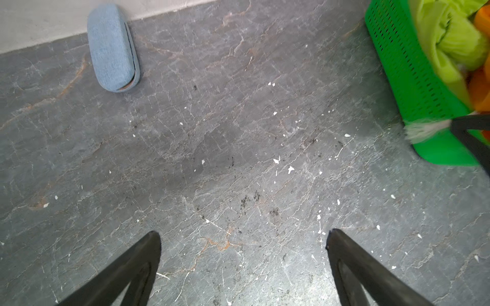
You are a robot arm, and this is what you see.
- how far left-right is the blue-grey case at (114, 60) relative to the hand
- left by 7.7 in
- how far left-right is the green perforated plastic basket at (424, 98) relative to the hand
- right by 10.0 in
- Advance the TCP 10 in along its approach direction: would it remain short of the green perforated plastic basket? Answer yes or no.
- no
- How far does the arm still need to advance before the fingertips are even with the blue-grey case?
- 9.1 in
